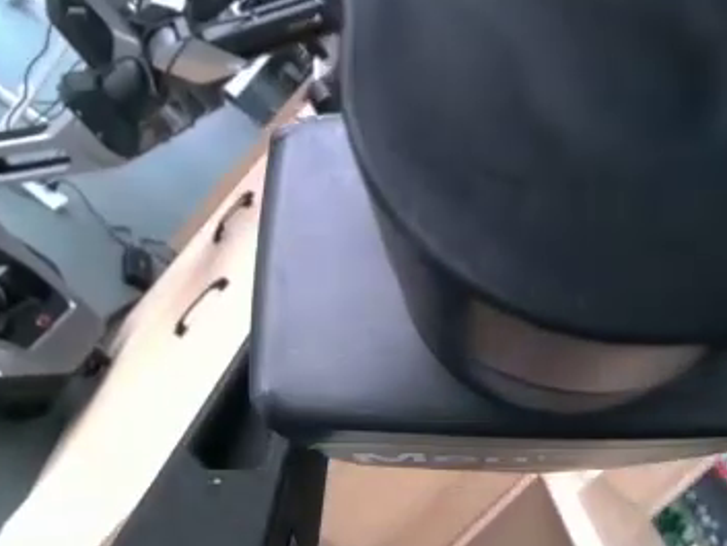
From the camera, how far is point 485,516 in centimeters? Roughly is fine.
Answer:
The distance from the camera to point 485,516 comes out to 79 centimeters.
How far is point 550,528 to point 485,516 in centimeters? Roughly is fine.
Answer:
Point 550,528 and point 485,516 are 8 centimeters apart.
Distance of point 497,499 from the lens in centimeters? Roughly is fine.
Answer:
The z-distance from the camera to point 497,499 is 78 centimeters.
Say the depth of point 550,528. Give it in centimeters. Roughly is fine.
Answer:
Point 550,528 appears at a camera distance of 78 centimeters.
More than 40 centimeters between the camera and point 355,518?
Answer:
yes
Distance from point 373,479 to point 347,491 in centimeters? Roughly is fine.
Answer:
The straight-line distance between point 347,491 and point 373,479 is 3 centimeters.
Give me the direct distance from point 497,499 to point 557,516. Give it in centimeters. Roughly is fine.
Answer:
The real-world distance between point 497,499 and point 557,516 is approximately 8 centimeters.
